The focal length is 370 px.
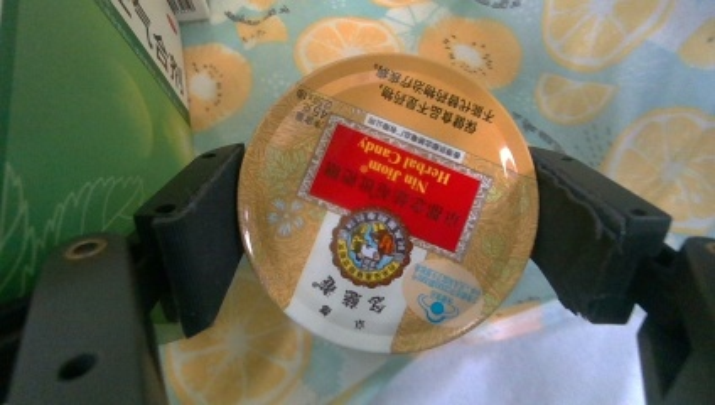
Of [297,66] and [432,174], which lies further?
[297,66]

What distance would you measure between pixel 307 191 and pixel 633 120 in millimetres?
140

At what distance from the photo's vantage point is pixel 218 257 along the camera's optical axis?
77mm

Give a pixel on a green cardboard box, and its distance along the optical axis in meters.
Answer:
(76, 144), 0.077 meters

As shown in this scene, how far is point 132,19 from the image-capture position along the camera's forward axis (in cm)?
11.2

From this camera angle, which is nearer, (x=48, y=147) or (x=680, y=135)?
(x=48, y=147)

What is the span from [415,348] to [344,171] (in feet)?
0.13

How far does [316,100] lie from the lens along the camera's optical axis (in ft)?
0.26

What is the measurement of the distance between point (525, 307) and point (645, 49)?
0.363ft

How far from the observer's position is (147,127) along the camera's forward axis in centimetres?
10.5

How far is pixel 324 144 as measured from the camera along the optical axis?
7.9 centimetres

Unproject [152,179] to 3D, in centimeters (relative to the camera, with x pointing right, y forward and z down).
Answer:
(-5.9, 10.5, -0.7)

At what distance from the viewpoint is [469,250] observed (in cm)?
7.7

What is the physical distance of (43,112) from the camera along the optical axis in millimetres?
68

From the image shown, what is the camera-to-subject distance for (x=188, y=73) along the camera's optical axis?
0.16 m

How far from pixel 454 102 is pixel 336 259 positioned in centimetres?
4.2

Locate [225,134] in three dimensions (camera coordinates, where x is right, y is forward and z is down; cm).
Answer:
(-5.5, 15.3, -2.9)
